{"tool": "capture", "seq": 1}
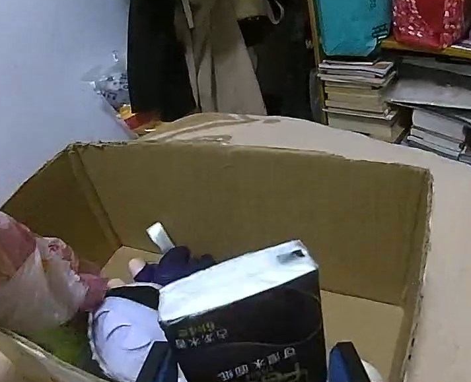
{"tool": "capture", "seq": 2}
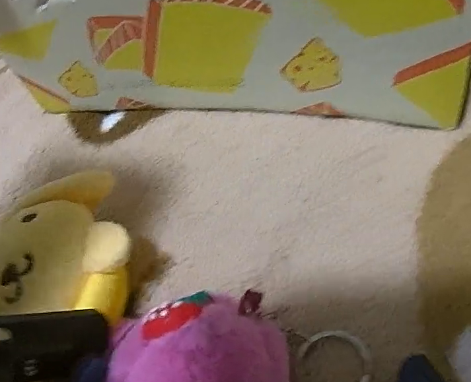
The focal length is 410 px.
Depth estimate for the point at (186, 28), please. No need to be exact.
~0.16 meters

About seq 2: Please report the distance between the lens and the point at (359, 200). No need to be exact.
~0.15 meters

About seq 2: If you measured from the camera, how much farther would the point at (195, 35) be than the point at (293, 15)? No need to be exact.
~0.02 meters

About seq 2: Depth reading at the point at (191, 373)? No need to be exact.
~0.09 meters

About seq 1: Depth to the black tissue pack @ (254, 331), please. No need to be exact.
~0.11 meters

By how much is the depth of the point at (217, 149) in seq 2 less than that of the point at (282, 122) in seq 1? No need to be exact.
0.37 meters

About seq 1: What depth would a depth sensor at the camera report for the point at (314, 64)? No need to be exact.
~1.11 meters

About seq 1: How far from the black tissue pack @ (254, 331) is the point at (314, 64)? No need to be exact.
~1.10 meters

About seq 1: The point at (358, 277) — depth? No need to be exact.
~0.24 meters

